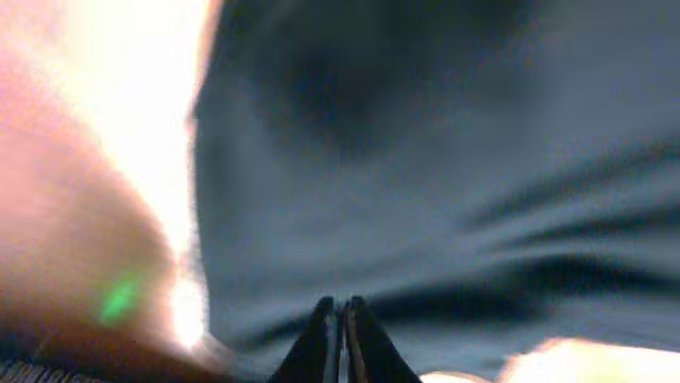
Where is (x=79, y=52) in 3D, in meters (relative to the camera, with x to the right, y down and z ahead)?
(-0.101, -0.054, 0.132)

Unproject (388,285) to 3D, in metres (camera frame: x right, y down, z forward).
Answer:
(0.026, 0.052, 0.191)

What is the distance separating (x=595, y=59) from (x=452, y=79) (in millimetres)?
63

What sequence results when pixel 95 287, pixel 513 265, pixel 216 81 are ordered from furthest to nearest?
pixel 513 265
pixel 95 287
pixel 216 81

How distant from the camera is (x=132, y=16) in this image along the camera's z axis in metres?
0.129

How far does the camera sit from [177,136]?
145 mm

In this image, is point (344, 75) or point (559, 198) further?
point (559, 198)

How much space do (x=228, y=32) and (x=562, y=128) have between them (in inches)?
6.07

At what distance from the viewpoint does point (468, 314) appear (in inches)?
7.94

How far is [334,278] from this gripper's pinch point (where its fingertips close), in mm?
89

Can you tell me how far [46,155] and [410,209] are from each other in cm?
16.4

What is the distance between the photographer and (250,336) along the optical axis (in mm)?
182

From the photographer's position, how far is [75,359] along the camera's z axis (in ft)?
0.582

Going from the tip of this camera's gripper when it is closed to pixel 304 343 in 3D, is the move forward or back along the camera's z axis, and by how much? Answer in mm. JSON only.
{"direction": "back", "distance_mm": 27}

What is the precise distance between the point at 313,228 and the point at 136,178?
83 millimetres

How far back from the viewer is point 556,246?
191mm

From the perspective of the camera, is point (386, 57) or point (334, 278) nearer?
point (386, 57)

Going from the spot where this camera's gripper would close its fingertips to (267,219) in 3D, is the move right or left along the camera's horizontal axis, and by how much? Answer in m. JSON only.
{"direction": "left", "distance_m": 0.035}

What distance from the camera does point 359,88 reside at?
0.146 metres

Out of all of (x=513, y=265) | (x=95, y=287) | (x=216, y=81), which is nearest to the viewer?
(x=216, y=81)

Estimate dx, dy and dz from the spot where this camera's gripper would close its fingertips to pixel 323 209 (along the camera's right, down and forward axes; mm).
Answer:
(-8, -25, 75)

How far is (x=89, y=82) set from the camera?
13.6 centimetres

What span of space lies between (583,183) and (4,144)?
0.868 ft

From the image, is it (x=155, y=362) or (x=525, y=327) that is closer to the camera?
(x=155, y=362)

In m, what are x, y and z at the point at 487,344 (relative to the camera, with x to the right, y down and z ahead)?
(0.088, 0.092, 0.207)

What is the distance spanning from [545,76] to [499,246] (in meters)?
0.090

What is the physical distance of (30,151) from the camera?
0.466 feet
